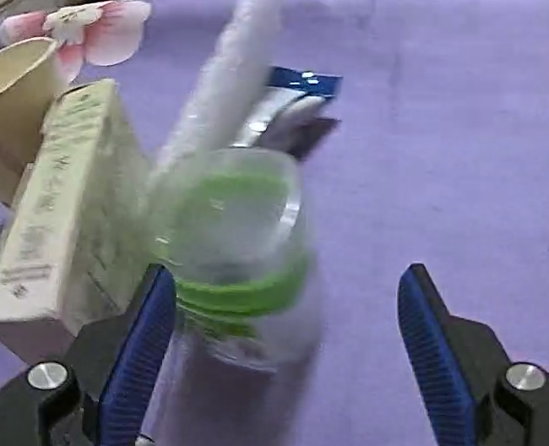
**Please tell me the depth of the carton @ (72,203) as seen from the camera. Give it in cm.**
16.7 centimetres from the camera.

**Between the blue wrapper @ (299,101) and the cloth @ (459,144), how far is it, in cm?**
About 8.3 centimetres apart.

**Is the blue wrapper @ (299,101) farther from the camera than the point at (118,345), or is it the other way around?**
The blue wrapper @ (299,101) is the farther one.

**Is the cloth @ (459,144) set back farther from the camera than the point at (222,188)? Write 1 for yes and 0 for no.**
1

